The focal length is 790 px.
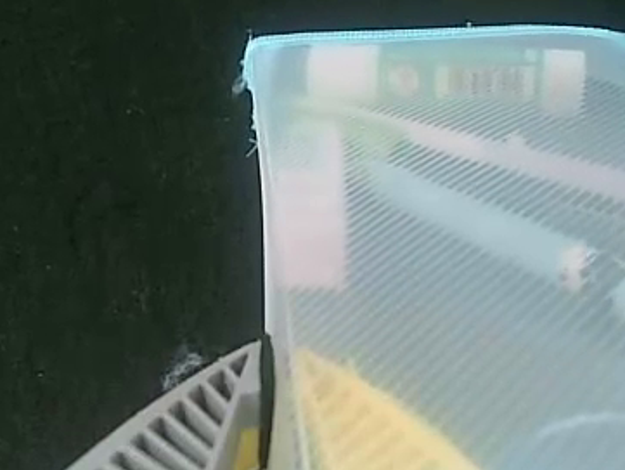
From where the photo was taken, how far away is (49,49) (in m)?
0.341

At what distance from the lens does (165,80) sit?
32.9 cm

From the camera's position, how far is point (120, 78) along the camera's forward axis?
328 millimetres

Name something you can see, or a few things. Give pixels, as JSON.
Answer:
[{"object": "stationery", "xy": [504, 221]}]

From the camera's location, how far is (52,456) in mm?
260
